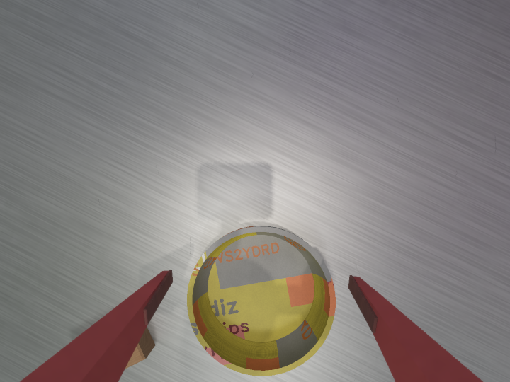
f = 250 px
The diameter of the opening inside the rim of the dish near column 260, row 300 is 3.5 inches.
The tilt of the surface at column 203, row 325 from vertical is 8°.
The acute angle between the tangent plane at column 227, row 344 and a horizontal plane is 73°.
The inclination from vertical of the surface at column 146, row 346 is 0°.
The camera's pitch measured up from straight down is 2°.
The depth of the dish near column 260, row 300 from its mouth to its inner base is 0.9 inches.
